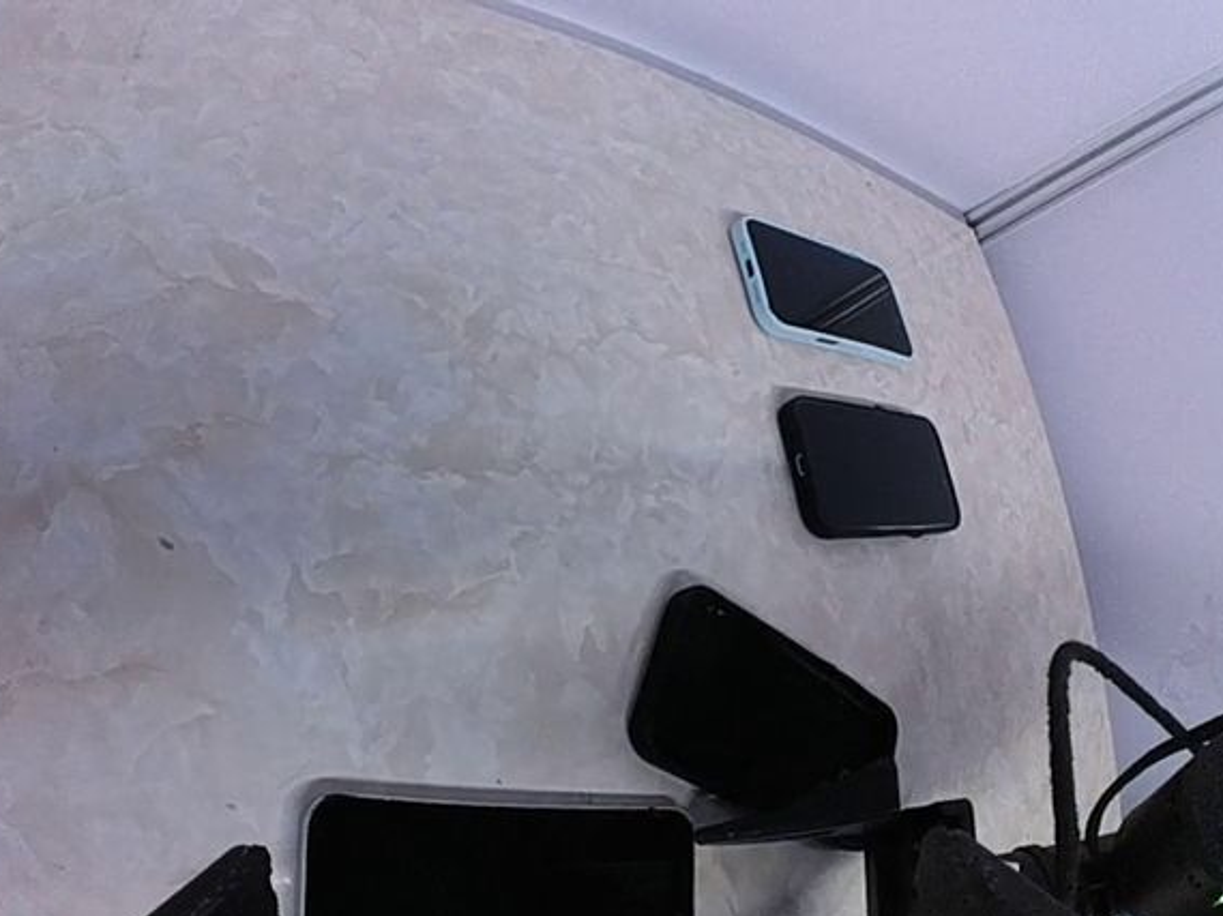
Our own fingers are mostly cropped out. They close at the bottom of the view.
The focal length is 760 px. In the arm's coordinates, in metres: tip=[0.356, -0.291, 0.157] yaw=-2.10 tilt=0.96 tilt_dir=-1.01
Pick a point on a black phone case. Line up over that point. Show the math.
Black phone case: at (758, 696)
Going straight down, the gripper lands at: (333, 829)
Offset right in the image ≈ 0.178 m
Offset up in the image ≈ 0.051 m
Image right, in the arm's axes = (cos(yaw), sin(yaw)) = (cos(-2.10), sin(-2.10)) = (-0.505, -0.863)
Image up, in the arm's axes = (-sin(yaw), cos(yaw)) = (0.863, -0.505)
Move = offset right × image right + offset up × image up = 0.178 × (-0.505, -0.863) + 0.051 × (0.863, -0.505) = (-0.046, -0.179) m
Target = tip + move = (0.356, -0.291) + (-0.046, -0.179) = (0.310, -0.470) m
Distance to move = √((-0.046)² + (-0.179)²) = 0.185 m
Already lined up (within 0.02 m)? 0.185 ≥ 0.02, so no
